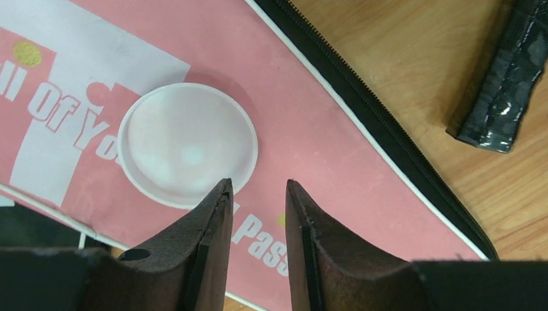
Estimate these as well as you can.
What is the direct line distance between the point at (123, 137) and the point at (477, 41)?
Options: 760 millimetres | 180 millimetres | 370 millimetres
180 millimetres
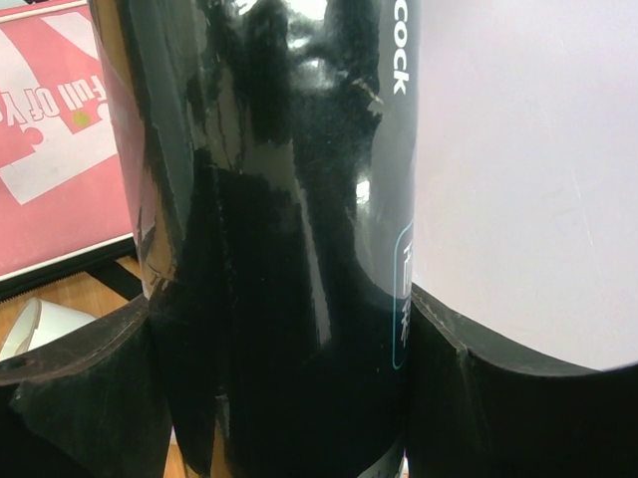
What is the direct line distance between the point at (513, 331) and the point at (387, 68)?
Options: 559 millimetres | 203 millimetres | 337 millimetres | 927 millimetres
559 millimetres
